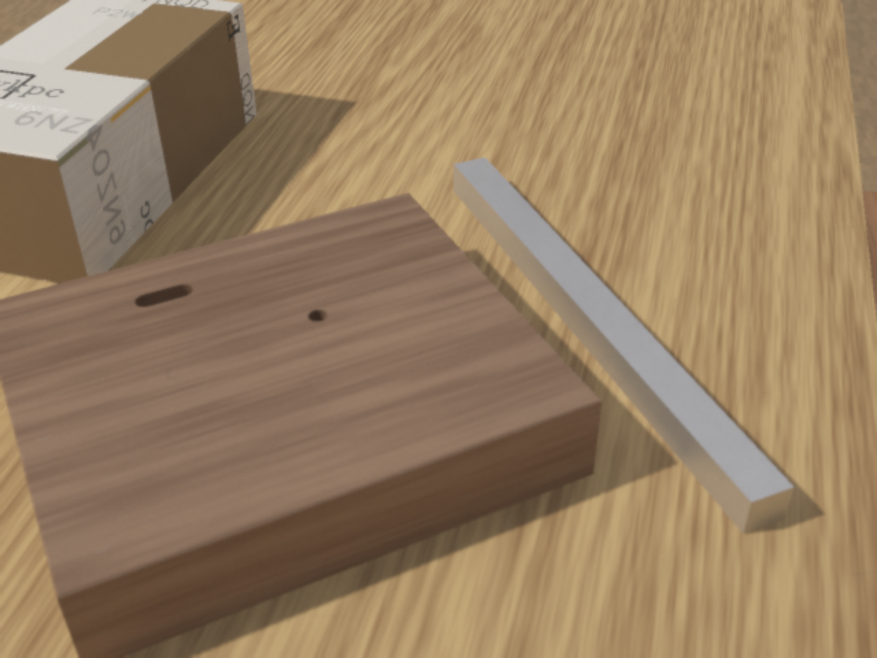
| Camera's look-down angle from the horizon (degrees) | 38 |
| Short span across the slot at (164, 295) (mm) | 6 |
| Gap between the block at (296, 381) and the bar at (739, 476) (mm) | 23 |
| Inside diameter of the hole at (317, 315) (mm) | 5 |
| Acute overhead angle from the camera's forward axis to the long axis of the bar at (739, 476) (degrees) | 22 |
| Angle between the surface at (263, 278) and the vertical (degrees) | 90 |
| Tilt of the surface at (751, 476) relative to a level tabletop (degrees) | 0 |
